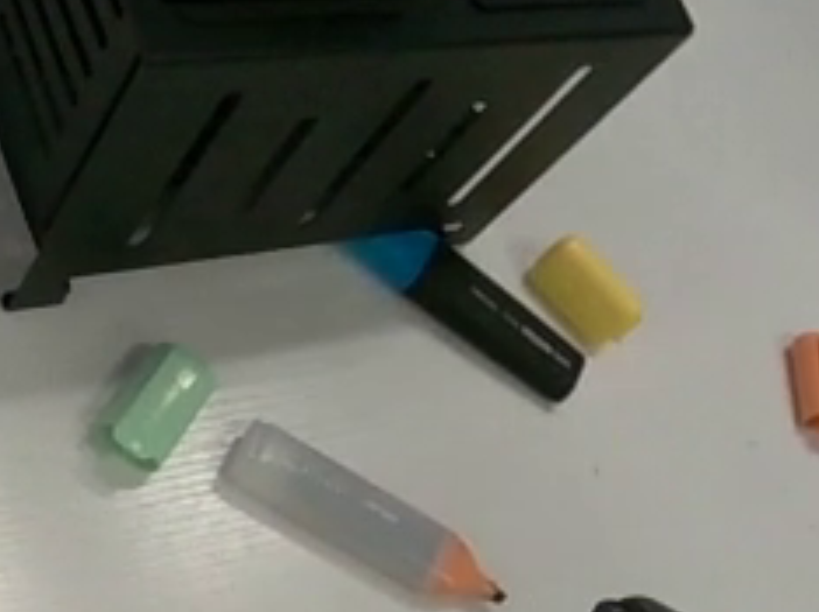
Suppose the yellow cap seen at [586, 288] slid a tiny bit right within the picture. Would its on-screen distance from the green cap seen at [152, 400] grow?
A. yes
B. no
-> A.
Suppose the image is mirrored across its horizontal midline. Is the green cap seen at [152, 400] then right or left of centre?
A. right
B. left
-> B.
If the picture were flipped upside down, would the green cap seen at [152, 400] be above the yellow cap seen at [586, 288]?
A. no
B. yes
-> B.
For someone behind the camera facing the same way, is the yellow cap seen at [586, 288] on their left-hand side?
A. yes
B. no
-> B.
